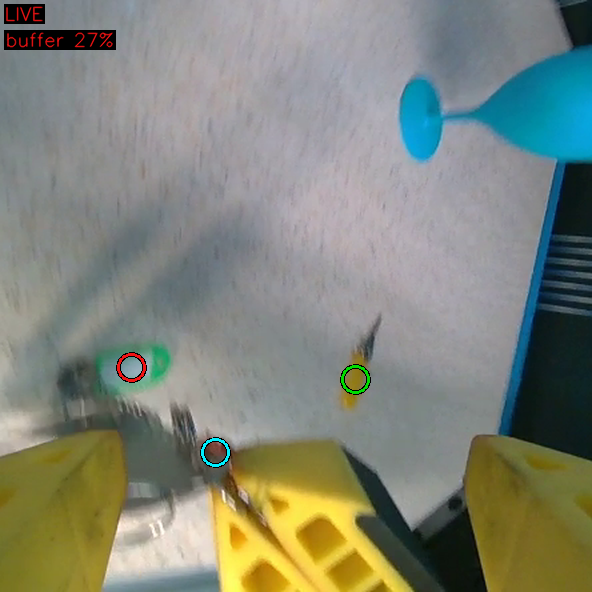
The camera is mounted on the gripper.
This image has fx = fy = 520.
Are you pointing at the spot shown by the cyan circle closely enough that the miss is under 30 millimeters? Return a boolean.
False

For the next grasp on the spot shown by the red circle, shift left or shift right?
left

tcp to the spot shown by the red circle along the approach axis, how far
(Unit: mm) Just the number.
155

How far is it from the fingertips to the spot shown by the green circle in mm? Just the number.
343

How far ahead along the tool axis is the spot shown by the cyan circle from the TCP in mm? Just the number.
39

